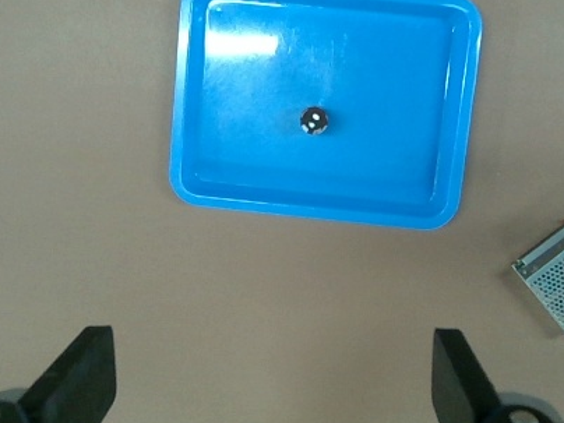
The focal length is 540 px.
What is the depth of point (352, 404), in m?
0.682
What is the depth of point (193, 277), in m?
0.667
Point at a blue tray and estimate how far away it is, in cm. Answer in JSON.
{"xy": [379, 57], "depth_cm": 62.8}
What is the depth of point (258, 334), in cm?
67.4
